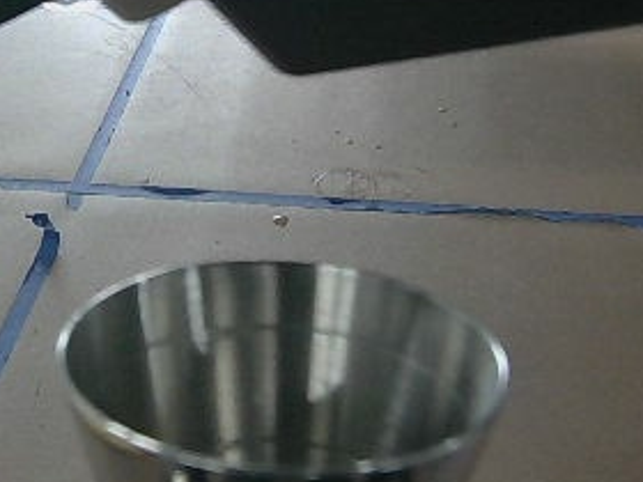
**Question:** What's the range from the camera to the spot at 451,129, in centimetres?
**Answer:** Estimated at 65.2 centimetres.

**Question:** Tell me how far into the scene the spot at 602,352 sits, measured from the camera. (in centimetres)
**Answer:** 50.0 centimetres or so.

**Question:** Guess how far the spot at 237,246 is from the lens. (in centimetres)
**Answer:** About 55.5 centimetres.

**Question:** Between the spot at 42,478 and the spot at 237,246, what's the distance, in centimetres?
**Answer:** approx 17.1 centimetres

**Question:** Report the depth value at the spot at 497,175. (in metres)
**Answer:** Approximately 0.613 metres.

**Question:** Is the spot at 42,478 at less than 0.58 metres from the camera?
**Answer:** yep

